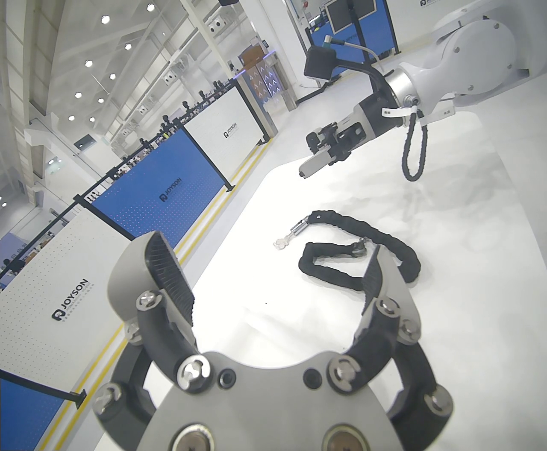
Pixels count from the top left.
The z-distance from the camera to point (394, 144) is 445 mm.
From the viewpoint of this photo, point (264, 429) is 46 mm away.
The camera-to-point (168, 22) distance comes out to 3732 mm.
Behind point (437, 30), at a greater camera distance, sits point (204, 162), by 2708 mm.
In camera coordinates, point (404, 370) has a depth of 73 mm.
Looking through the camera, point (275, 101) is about 4022 mm away.
